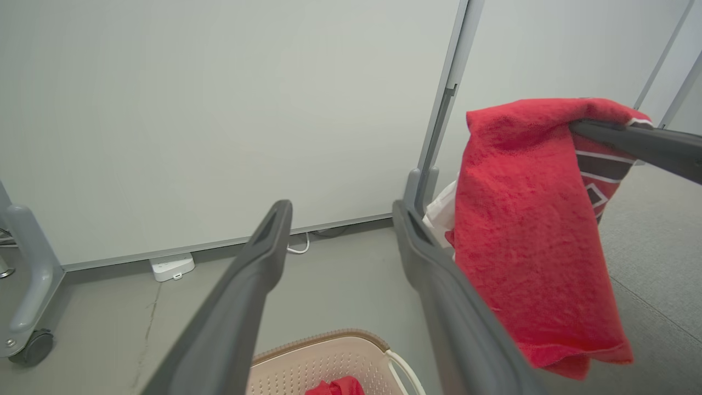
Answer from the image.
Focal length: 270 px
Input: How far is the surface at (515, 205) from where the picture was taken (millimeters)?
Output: It's about 178 mm away.
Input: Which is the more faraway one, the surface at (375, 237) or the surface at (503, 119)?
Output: The surface at (375, 237) is the more distant one.
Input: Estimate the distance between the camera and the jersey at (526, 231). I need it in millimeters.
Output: It's roughly 176 mm from the lens.
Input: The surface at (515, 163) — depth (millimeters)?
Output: About 182 mm from the camera.
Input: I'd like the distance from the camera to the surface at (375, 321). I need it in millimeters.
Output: 639 mm or so.
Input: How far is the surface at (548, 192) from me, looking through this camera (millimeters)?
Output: Looks like 173 mm.
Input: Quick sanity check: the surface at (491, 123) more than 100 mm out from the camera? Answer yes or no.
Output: Yes.
